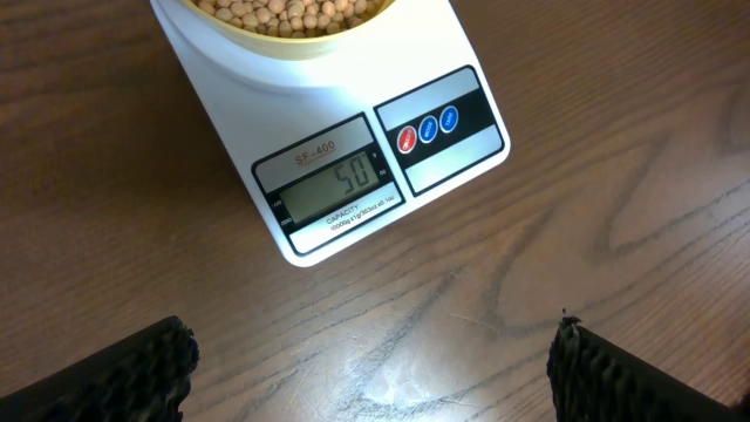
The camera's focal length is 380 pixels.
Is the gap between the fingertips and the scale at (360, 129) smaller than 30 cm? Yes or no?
yes
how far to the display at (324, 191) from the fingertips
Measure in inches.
4.7 in
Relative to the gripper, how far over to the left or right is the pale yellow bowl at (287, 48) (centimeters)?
3.8 cm to the left
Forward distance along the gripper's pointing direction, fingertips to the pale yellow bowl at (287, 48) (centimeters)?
10.6 cm
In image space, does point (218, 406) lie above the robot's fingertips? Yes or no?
no
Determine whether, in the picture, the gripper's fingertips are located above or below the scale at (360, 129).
below
